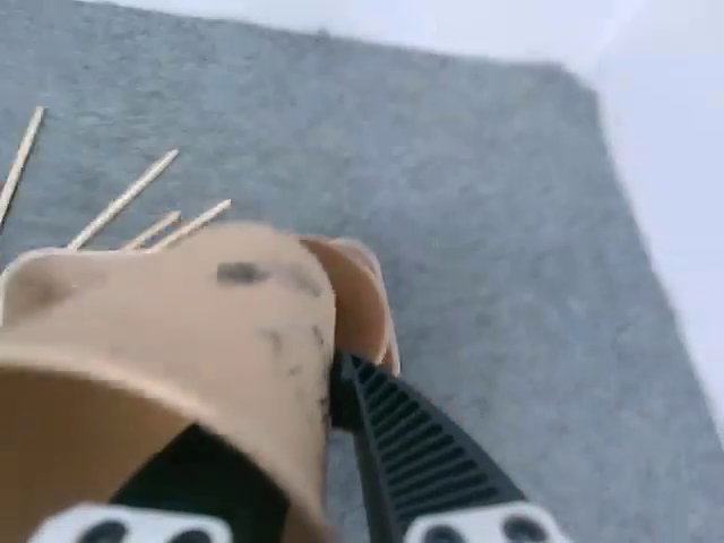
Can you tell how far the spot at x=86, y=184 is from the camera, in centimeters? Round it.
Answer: Roughly 36 cm from the viewpoint.
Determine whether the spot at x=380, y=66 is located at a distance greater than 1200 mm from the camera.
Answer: no
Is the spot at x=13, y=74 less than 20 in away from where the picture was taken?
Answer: yes
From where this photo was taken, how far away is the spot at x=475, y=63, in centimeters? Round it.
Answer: Roughly 56 cm from the viewpoint.
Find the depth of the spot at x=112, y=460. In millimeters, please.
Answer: It's 138 mm away.
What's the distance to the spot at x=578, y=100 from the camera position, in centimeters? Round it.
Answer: Estimated at 59 cm.
